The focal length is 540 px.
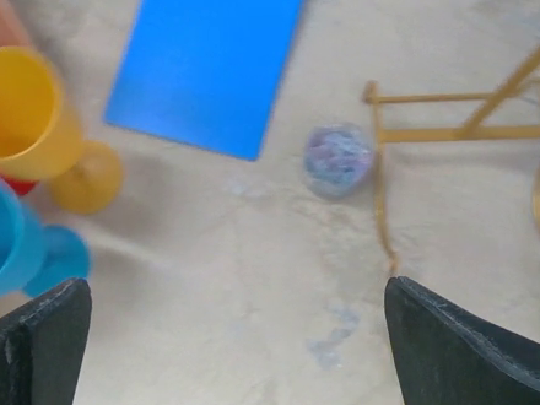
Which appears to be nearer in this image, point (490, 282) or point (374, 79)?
point (490, 282)

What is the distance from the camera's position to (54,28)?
0.555m

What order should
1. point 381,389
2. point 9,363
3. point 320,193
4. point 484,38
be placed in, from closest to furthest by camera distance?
point 9,363, point 381,389, point 320,193, point 484,38

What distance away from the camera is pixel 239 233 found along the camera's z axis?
0.502 m

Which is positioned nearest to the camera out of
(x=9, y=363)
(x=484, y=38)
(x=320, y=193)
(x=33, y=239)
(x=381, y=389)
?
(x=9, y=363)

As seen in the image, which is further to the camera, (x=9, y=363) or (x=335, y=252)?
(x=335, y=252)

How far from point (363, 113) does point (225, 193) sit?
0.516 ft

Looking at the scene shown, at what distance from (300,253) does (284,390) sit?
4.90 inches

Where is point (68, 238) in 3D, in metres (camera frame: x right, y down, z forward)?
(-0.192, 0.034, 0.495)

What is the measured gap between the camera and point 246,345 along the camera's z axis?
475 millimetres

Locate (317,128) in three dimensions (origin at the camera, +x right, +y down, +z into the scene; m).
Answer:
(0.041, -0.065, 0.483)

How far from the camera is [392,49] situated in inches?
21.68

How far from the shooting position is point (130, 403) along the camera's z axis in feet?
1.514

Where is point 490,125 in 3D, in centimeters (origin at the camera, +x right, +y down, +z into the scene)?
(19.2, -6.7, 48.0)

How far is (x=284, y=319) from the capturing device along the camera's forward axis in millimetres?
482

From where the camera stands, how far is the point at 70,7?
562 mm

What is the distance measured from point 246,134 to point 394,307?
39.5cm

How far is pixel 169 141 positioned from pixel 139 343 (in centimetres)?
19.5

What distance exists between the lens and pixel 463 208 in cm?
50.9

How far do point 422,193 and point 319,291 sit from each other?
13.6 centimetres

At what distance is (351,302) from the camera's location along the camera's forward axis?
0.486 m

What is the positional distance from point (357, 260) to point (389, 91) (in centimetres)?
17.3
